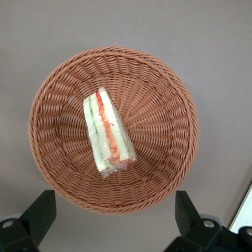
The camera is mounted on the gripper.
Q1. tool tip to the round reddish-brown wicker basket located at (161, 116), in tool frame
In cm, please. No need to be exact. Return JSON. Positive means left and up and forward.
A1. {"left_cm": -7, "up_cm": 4, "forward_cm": 23}

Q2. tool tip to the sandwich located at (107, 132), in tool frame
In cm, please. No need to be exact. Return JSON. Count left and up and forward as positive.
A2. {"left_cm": 2, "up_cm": 2, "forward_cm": 15}

